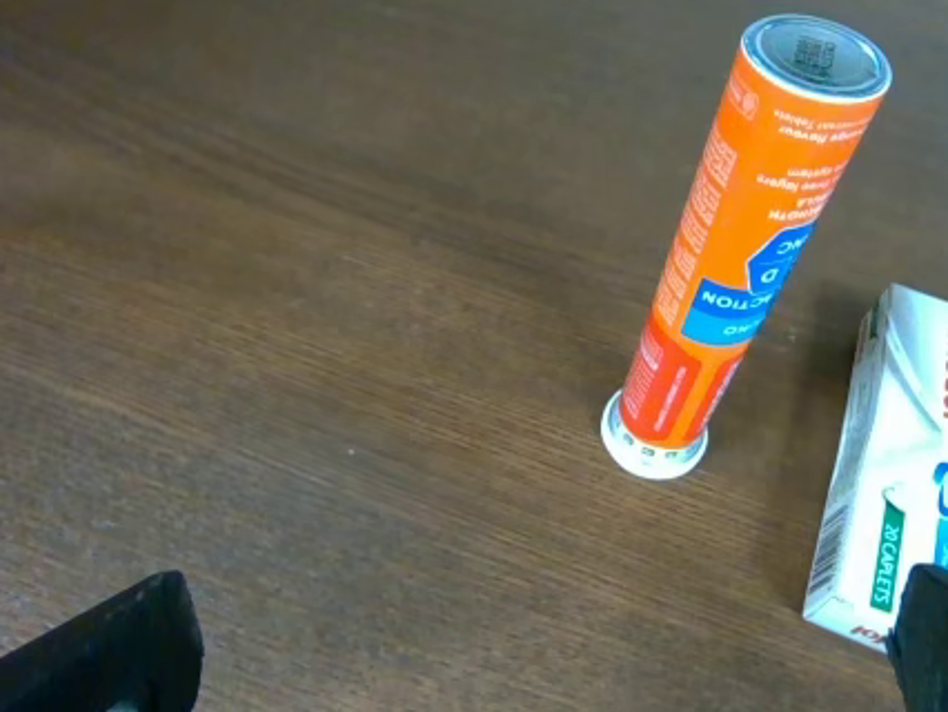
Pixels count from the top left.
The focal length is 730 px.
> If a perception system reported the orange cylindrical tube's side relative to the gripper in the camera view without error, which side would it report, right or left?
Right
> Which side of the orange cylindrical tube do I put my fingers on to slide it farther from the gripper, right or left, in the camera view?
Left
> Compared with the right side of the image, does the left side show more or less of the white-and-blue Panadol carton at <931, 488>?
Less
